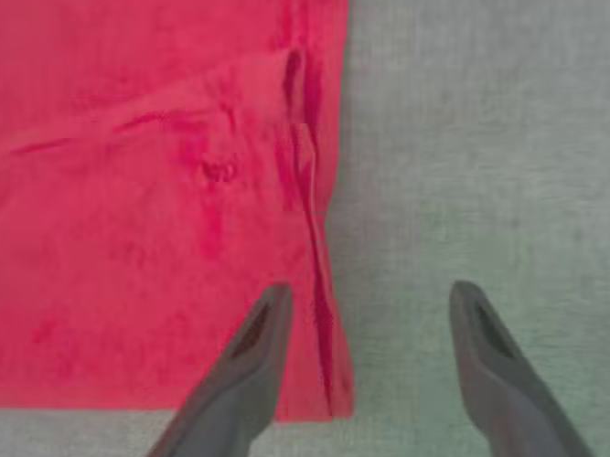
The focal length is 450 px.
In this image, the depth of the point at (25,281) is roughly 6.0 inches.
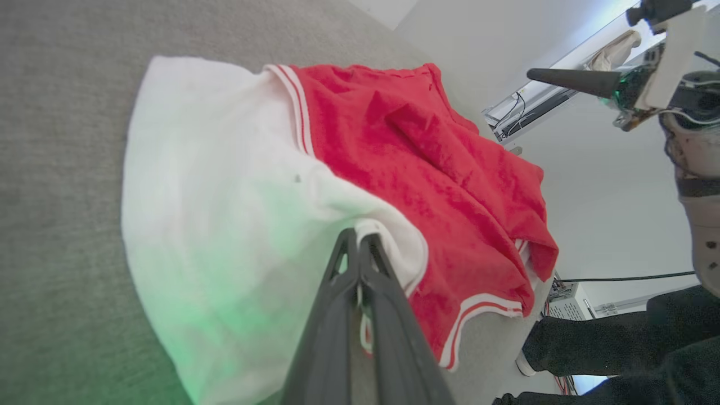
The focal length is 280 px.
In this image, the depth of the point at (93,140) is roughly 4.1 inches.
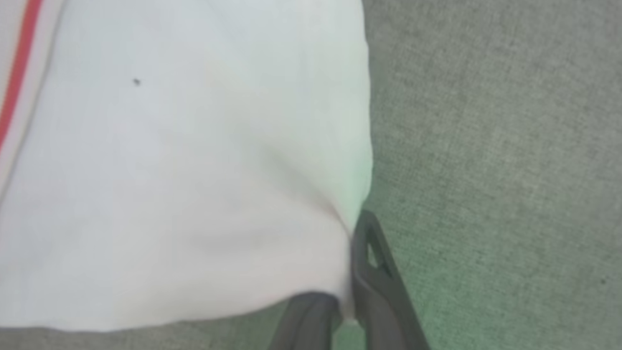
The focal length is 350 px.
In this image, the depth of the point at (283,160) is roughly 3.8 inches.
